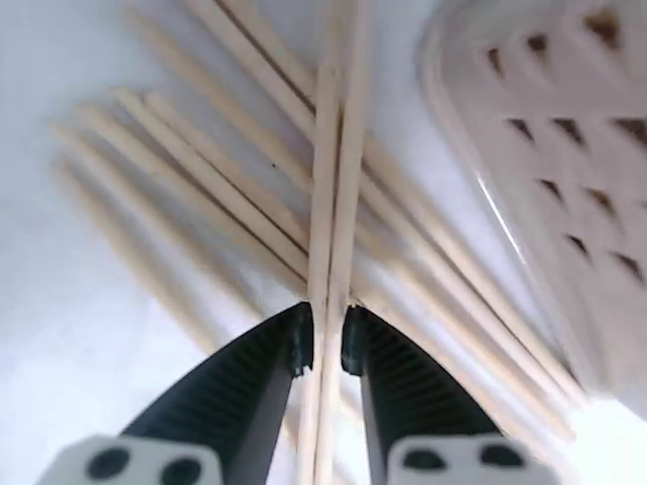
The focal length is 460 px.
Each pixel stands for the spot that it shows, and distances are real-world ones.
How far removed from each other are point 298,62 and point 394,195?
2.07 inches

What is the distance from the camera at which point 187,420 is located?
0.086 metres

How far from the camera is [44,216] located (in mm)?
139

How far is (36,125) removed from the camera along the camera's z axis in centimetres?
13.3

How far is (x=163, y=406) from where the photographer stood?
0.090m

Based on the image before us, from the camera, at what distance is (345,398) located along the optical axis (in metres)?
0.157

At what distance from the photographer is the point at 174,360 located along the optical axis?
6.23 inches

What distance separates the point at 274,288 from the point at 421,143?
70mm

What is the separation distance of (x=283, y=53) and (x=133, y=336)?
0.338 ft

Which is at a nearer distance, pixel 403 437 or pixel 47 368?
pixel 403 437

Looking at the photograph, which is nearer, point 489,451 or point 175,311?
point 489,451

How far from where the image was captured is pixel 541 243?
16.0 centimetres

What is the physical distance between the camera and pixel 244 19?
13.3 cm

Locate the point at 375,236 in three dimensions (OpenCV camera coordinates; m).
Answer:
(0.020, 0.000, 0.158)

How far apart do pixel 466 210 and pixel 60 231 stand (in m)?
0.133

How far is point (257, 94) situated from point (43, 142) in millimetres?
64

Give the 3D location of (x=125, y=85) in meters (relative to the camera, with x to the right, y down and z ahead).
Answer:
(-0.056, -0.044, 0.133)

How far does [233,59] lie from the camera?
13.7cm

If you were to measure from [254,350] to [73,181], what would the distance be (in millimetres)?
77

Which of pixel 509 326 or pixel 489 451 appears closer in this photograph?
pixel 489 451

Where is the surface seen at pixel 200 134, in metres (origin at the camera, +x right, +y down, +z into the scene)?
(-0.036, -0.031, 0.140)
